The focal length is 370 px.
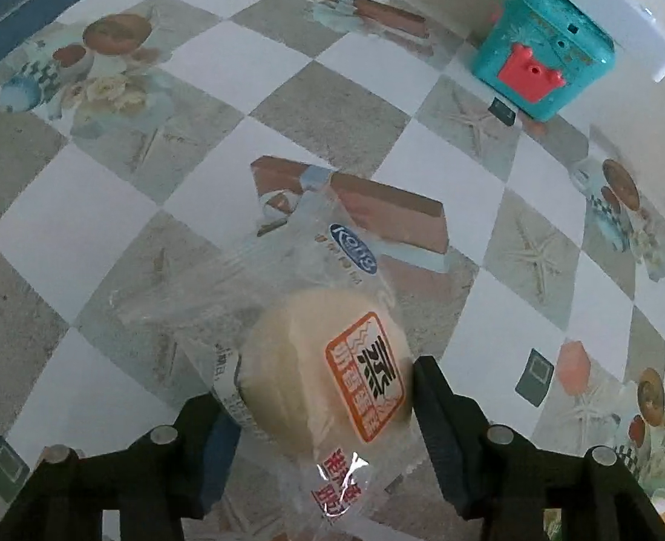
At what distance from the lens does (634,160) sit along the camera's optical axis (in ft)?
0.84

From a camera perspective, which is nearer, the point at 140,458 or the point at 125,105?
the point at 140,458

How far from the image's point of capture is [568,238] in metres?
0.20

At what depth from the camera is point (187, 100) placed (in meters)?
0.16

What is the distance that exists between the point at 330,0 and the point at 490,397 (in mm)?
270

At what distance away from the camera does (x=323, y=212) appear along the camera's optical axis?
0.16 meters

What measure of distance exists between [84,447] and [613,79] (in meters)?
0.41

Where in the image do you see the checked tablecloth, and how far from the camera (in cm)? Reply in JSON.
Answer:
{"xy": [99, 229], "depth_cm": 13.1}

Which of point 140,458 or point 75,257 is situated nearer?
point 140,458

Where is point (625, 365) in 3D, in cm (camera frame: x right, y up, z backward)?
(19.0, -6.1, -18.0)

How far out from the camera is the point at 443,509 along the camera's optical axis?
129mm

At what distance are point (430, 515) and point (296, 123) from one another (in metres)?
0.19

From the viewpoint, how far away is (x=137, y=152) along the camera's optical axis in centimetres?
14.6

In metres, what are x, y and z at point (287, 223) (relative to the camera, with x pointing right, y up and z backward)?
(-0.018, 0.019, -0.150)

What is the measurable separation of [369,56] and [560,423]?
238 mm

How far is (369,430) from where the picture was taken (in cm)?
9.0

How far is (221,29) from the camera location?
0.18 meters

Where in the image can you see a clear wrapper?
(329,368)

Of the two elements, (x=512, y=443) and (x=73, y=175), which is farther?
(x=73, y=175)
